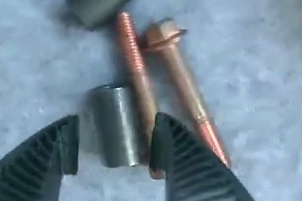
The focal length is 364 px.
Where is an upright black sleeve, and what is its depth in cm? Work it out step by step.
Pixel: (118, 126)
Edge pixels: (109, 84), (127, 166)
Apparent span = √((127 - 109)² + (166 - 84)²) = 84 px
True span ≈ 3.6 cm
Distance = focal length · true span / apparent span = 364 · 3.6 / 84 = 15.6 cm
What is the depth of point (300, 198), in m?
0.174
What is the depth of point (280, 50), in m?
0.170
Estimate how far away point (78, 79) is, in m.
0.168
